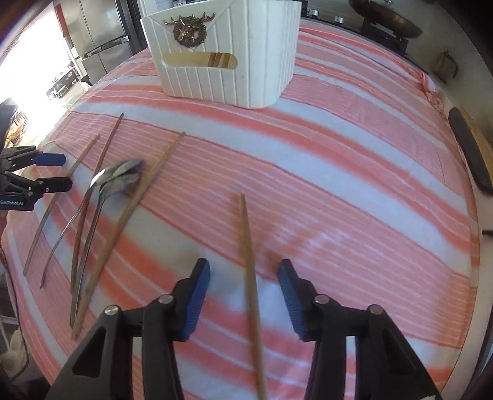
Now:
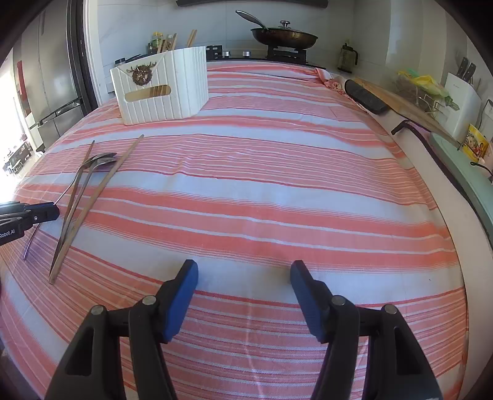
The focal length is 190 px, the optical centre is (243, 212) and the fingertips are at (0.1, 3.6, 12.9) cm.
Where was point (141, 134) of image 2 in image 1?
[182, 129]
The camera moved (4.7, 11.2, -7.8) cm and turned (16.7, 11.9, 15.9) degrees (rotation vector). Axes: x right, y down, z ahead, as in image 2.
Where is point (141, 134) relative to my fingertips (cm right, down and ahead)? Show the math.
In image 1: (182, 129)
Lens distortion: too large to triangulate
Depth ~ 25.5 cm
Right of the camera ~ -16.4 cm
Down from the camera ~ -12.6 cm
Offset = (right, down, depth) - fingertips = (-16.4, -12.6, 25.5) - (0.1, 3.6, 12.9) = (-16.5, -16.2, 12.6) cm
Between the fingers? no
